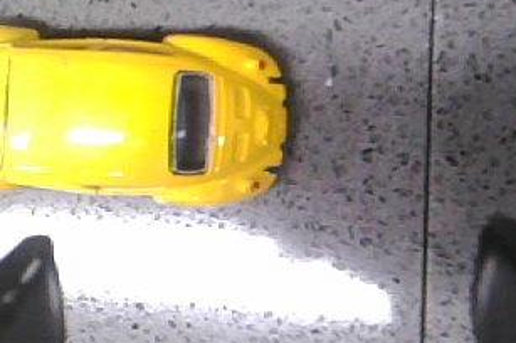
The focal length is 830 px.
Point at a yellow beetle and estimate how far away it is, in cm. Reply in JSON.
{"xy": [103, 116], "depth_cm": 20.8}
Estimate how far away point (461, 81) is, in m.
0.231
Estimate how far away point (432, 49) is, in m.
0.232
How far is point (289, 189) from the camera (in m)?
0.237
